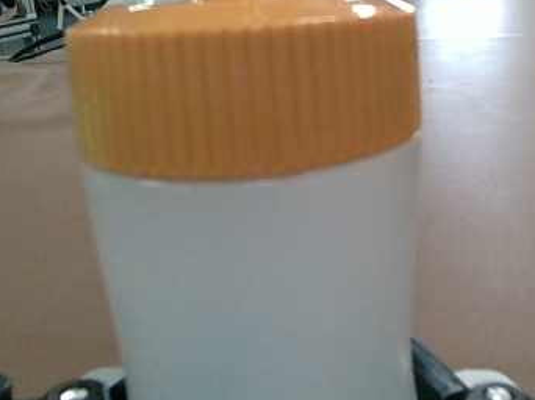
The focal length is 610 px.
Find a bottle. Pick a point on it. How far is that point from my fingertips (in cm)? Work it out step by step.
Where the fingertips would meet: pixel (311, 335), depth ≈ 16.4 cm
Bottle: pixel (255, 285), depth ≈ 7.2 cm
Forward = object depth − fingertip depth = 7.2 − 16.4 = -9.2 cm
Right of the fingertips ≈ -0.1 cm
Down from the fingertips ≈ -3.9 cm
Total distance = √(forward² + right² + down²) = √((-9.2)² + (-0.1)² + (-3.9)²) = 10.0 cm
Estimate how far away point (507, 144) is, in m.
0.505
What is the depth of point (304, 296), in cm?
7.4
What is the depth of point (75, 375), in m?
0.250
